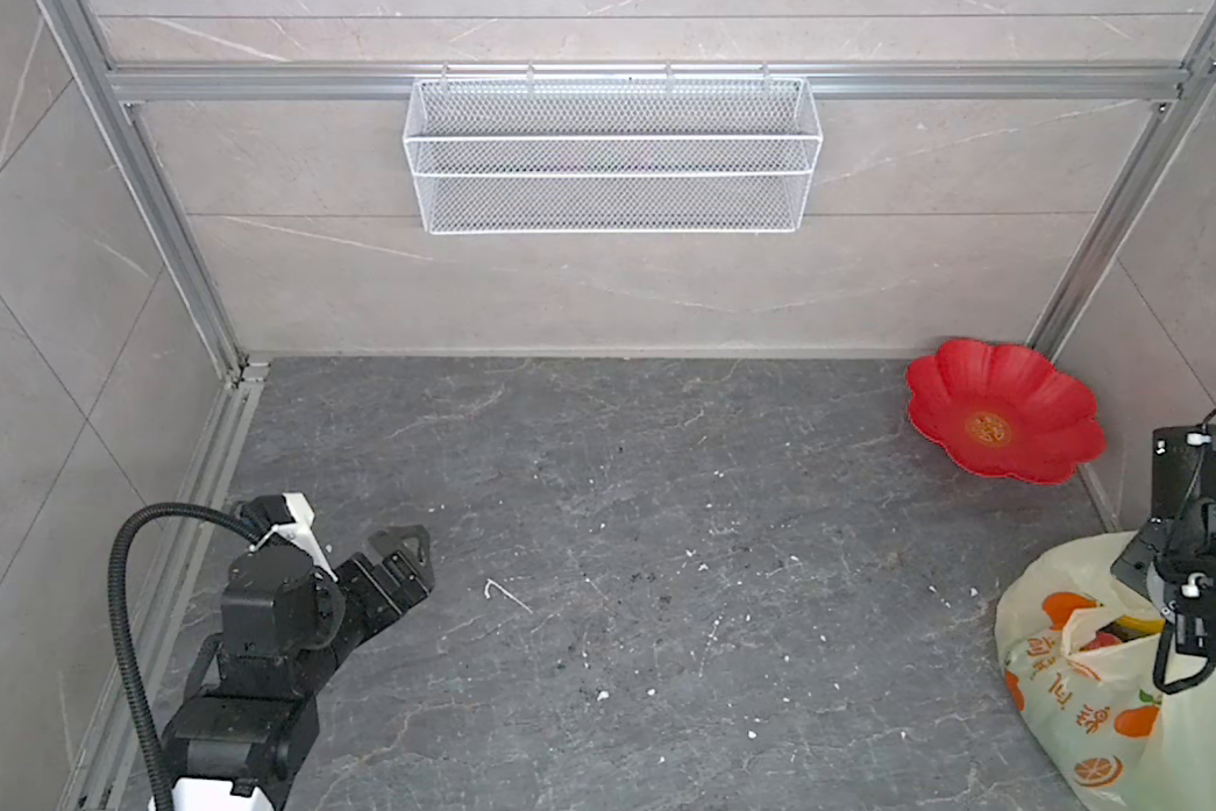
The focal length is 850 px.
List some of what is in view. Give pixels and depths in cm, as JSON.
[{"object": "red flower-shaped plastic bowl", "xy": [997, 410], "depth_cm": 116.8}, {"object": "white wire mesh basket", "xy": [663, 165], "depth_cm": 95.7}]
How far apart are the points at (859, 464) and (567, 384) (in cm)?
41.3
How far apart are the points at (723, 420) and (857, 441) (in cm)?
18.0
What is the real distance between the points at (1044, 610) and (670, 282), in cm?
61.0
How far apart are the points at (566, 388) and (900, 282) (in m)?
0.485
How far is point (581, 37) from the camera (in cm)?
91.2
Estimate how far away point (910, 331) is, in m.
1.235
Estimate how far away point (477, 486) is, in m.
1.091
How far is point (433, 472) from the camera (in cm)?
110.3
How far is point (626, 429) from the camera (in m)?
1.150
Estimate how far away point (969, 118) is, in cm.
99.3
